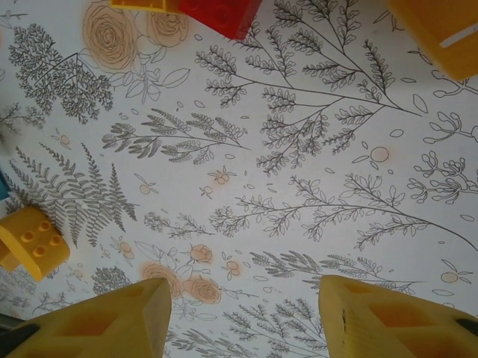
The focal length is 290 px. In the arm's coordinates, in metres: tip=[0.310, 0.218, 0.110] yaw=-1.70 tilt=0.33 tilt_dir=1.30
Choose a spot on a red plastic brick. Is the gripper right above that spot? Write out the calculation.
Red plastic brick: pixel (221, 13)
Where the gripper would land: (293, 179)
Offset right in the image ~ -0.034 m
Offset up in the image ~ 0.088 m
Image right, in the arm's axes = (cos(yaw), sin(yaw)) = (cos(-1.70), sin(-1.70)) = (-0.129, -0.992)
Image up, in the arm's axes = (-sin(yaw), cos(yaw)) = (0.992, -0.129)
Move = offset right * image right + offset up * image up = -0.034 * (-0.129, -0.992) + 0.088 * (0.992, -0.129) = (0.092, 0.022) m
New position = tip + move = (0.310, 0.218) + (0.092, 0.022) = (0.402, 0.240) m
Distance to move = sqrt(0.092**2 + 0.022**2) = 0.095 m
Lined up (within 0.02 m)? 0.095 >= 0.02, so no
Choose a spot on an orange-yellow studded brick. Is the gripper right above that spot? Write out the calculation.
Orange-yellow studded brick: pixel (30, 242)
Where the gripper would land: (293, 179)
Offset right in the image ~ -0.215 m
Offset up in the image ~ -0.073 m
Image right, in the arm's axes = (cos(yaw), sin(yaw)) = (cos(-1.70), sin(-1.70)) = (-0.129, -0.992)
Image up, in the arm's axes = (-sin(yaw), cos(yaw)) = (0.992, -0.129)
Move = offset right * image right + offset up * image up = -0.215 * (-0.129, -0.992) + (-0.073) * (0.992, -0.129) = (-0.045, 0.223) m
New position = tip + move = (0.310, 0.218) + (-0.045, 0.223) = (0.265, 0.441) m
Distance to move = sqrt((-0.045)**2 + 0.223**2) = 0.227 m
Lined up (within 0.02 m)? 0.227 >= 0.02, so no
